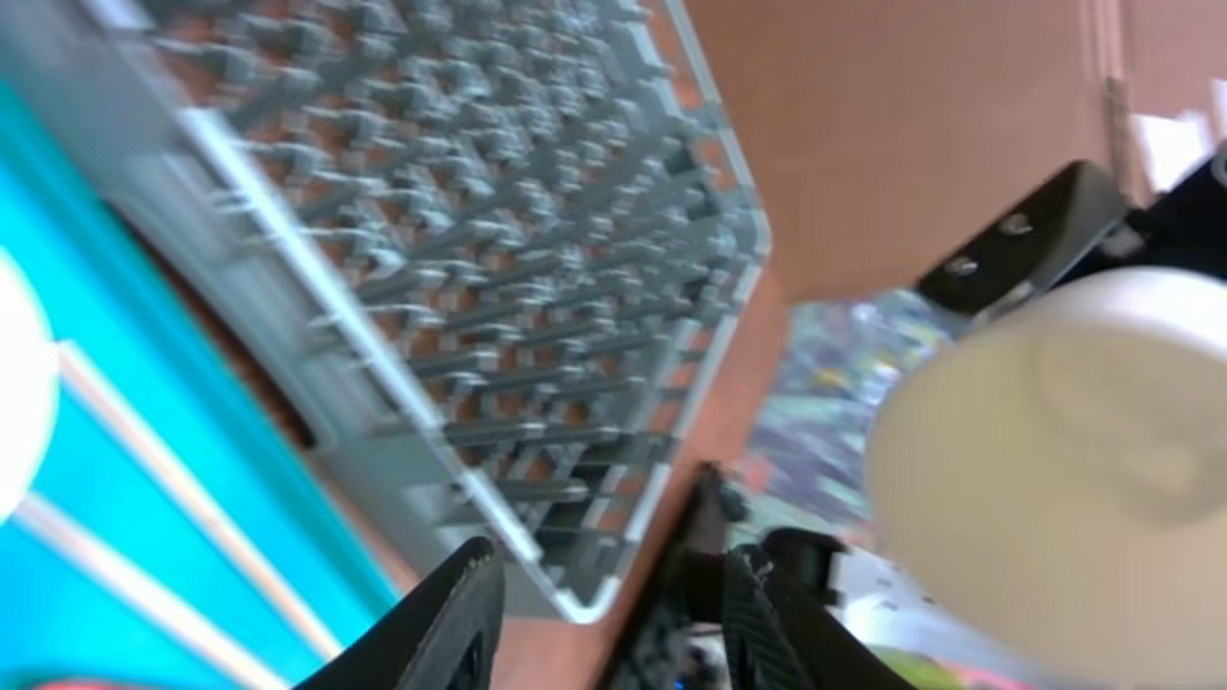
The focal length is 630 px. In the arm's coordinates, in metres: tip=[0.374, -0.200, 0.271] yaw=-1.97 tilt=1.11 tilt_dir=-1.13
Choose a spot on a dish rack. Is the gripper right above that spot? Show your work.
Dish rack: at (432, 179)
Where the gripper would land: (73, 534)
Error right in the image ≈ 0.149 m
Error up in the image ≈ 0.233 m
Image right, in the arm's axes = (cos(yaw), sin(yaw)) = (cos(-1.97), sin(-1.97)) = (-0.389, -0.921)
Image up, in the arm's axes = (-sin(yaw), cos(yaw)) = (0.921, -0.389)
Move = error right × image right + error up × image up = 0.149 × (-0.389, -0.921) + 0.233 × (0.921, -0.389) = (0.157, -0.228) m
Target = tip + move = (0.374, -0.200) + (0.157, -0.228) = (0.531, -0.428) m
Distance to move = √(0.157² + (-0.228)²) = 0.277 m
Lined up (within 0.02 m)? 0.277 ≥ 0.02, so no
